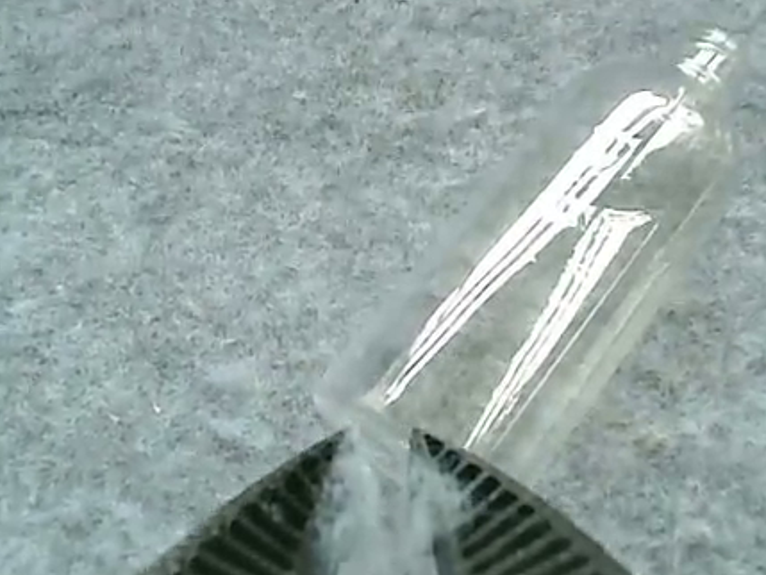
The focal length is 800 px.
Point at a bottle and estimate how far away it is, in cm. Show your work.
Location: (497, 343)
Endpoints: (471, 183), (649, 318)
Apparent span = √((649 − 471)² + (318 − 183)²) = 223 px
True span ≈ 5.1 cm
Distance = focal length × true span / apparent span = 800 × 5.1 / 223 = 18.3 cm
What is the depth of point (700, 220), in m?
0.18
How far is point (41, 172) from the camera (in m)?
0.20
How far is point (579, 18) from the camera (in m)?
0.20
